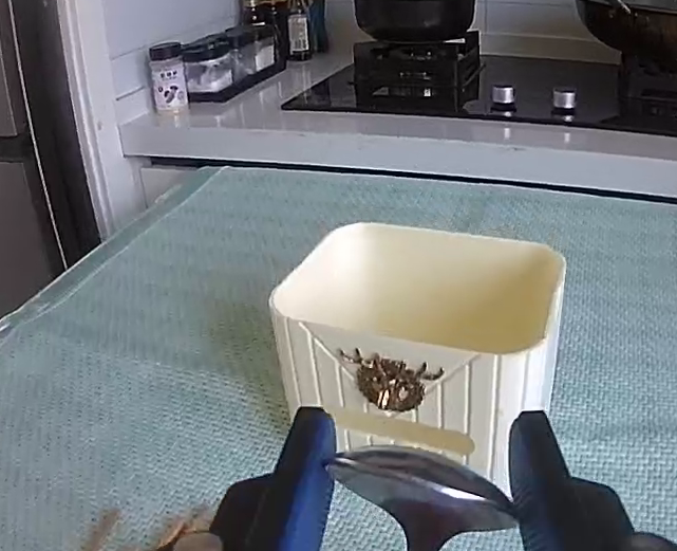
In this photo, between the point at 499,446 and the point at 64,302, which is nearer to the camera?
the point at 499,446

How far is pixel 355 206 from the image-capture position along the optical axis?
0.779 meters

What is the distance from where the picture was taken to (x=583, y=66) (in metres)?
1.126

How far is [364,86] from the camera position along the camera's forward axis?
1.032 m

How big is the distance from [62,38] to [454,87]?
2.035 ft

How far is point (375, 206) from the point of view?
0.775m

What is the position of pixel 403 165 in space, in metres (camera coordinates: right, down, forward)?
(0.084, -0.143, 0.838)

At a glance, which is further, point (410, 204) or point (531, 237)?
point (410, 204)

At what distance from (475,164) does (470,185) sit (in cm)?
2.9

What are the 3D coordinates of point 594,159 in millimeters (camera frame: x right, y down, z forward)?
(308, -141, 736)

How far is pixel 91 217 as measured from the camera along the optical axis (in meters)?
1.018

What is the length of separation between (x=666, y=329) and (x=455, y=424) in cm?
28.3

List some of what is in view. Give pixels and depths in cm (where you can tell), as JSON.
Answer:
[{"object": "holder", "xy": [430, 336]}, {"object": "metal spoon", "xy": [425, 500], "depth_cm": 12.5}, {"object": "red-lidded pot", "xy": [416, 3], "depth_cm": 96.2}, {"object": "wok", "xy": [662, 24], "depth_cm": 77.5}]

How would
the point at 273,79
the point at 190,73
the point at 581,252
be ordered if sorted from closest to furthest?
the point at 581,252, the point at 190,73, the point at 273,79

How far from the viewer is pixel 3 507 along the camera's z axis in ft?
1.342

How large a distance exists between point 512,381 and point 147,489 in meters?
0.262

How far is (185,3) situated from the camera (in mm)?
1090

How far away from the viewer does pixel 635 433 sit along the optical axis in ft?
1.354
